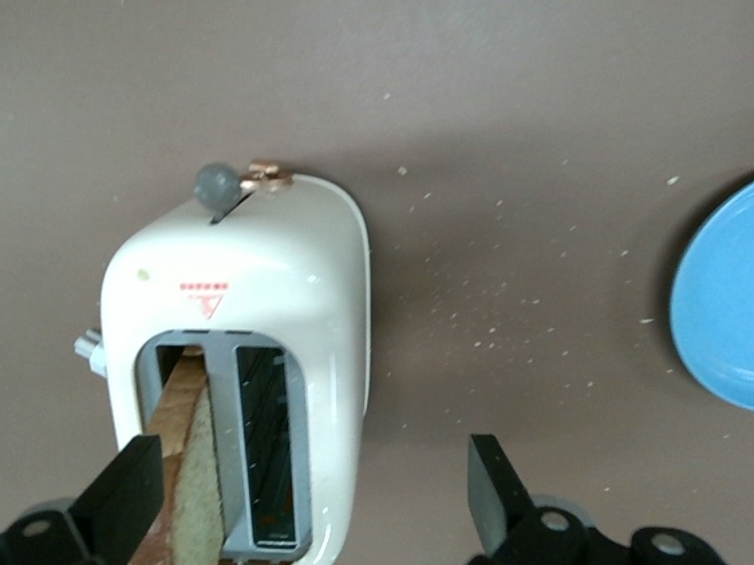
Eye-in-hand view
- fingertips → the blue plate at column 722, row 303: 37.1 centimetres
